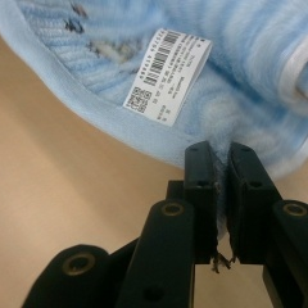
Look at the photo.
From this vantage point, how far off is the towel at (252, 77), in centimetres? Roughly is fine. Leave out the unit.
16
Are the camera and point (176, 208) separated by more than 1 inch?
Yes
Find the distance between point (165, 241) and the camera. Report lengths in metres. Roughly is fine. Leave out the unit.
0.06
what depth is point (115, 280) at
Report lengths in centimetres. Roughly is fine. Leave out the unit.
6
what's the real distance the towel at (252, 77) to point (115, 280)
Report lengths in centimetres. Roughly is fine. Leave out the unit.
14
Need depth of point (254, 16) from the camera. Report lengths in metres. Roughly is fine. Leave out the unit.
0.16
